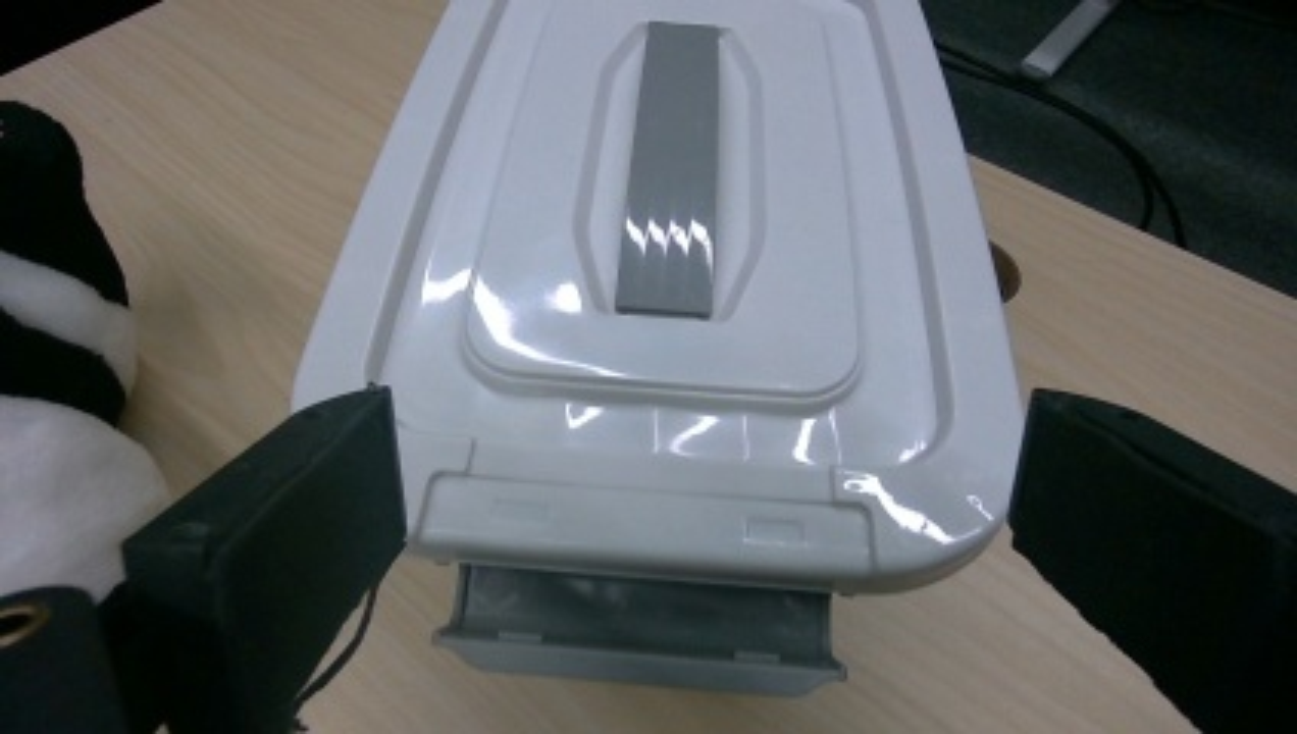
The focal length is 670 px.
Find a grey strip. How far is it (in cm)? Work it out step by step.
Position in the image: (668, 185)
Opposite edges: (630, 167), (716, 173)
Size in the image = √((716 - 630)² + (173 - 167)²) = 86 px
True size ≈ 2.4 cm
Distance from the camera = focal length × true size / size in the image = 670 × 2.4 / 86 = 18.7 cm
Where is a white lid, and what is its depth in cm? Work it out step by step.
Position in the image: (674, 289)
Opposite edges: (328, 295), (995, 295)
Size in the image = 995 - 328 = 667 px
True size ≈ 16.7 cm
Distance from the camera = focal length × true size / size in the image = 670 × 16.7 / 667 = 16.8 cm
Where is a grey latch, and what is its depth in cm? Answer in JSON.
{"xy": [643, 628], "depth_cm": 15.2}
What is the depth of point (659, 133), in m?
0.193
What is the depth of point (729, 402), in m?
0.151
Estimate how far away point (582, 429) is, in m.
0.150
